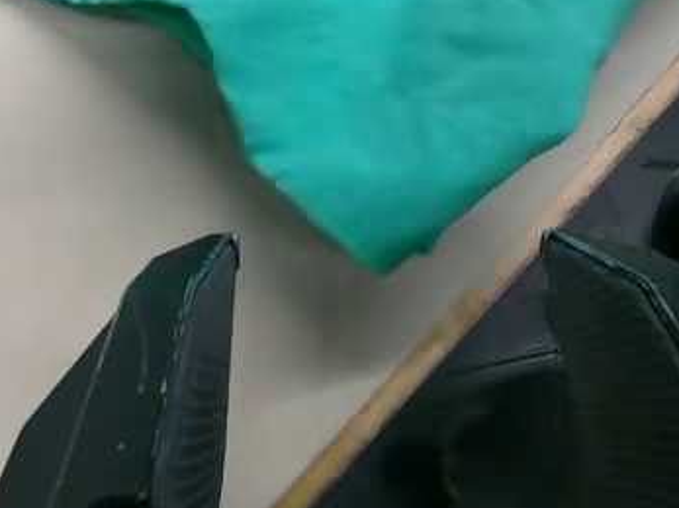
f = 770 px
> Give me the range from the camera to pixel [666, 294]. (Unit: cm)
Somewhere near 7.6 centimeters.
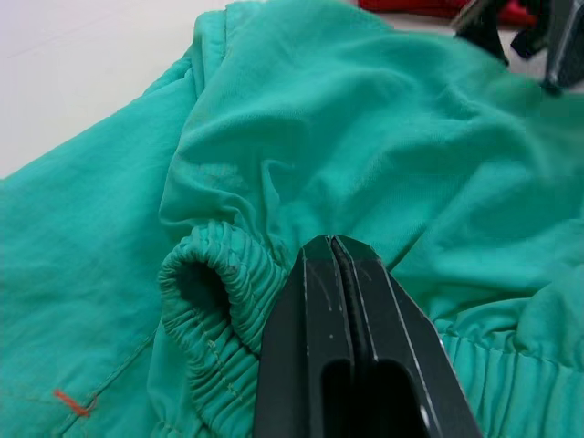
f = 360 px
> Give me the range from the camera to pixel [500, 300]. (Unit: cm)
Somewhere near 9.3 centimeters.
